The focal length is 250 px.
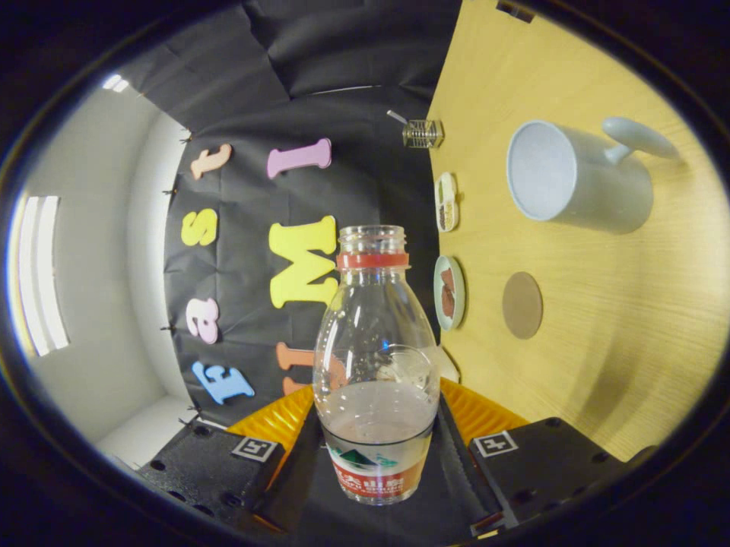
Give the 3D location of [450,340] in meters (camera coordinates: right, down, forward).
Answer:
(0.258, 0.233, 0.698)

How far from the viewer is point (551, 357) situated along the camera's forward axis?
0.217 meters

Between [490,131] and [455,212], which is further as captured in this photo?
[455,212]

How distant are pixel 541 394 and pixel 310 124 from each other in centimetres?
121.9

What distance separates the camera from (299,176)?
892 millimetres

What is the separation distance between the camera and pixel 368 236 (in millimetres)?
98

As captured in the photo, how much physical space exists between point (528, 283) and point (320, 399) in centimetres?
30.8

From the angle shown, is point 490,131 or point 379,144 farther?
point 379,144

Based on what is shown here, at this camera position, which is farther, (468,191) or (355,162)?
(355,162)

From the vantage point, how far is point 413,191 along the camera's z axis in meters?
0.823

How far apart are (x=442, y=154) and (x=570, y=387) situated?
72.4 cm

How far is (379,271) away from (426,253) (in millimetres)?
743

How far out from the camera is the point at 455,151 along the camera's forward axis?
1.752 ft

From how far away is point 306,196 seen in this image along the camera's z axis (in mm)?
890

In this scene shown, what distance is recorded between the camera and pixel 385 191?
0.839 metres

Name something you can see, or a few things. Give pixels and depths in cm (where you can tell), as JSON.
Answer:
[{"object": "clear plastic bottle", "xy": [375, 342]}, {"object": "round brown coaster", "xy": [522, 305], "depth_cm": 30.1}, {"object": "small glass jar", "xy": [422, 133]}, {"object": "wooden table", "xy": [641, 342]}, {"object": "pale blue mug", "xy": [576, 178]}]

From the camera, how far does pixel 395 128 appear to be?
2.718 ft

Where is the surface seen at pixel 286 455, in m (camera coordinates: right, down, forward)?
(-0.030, 0.076, 0.064)
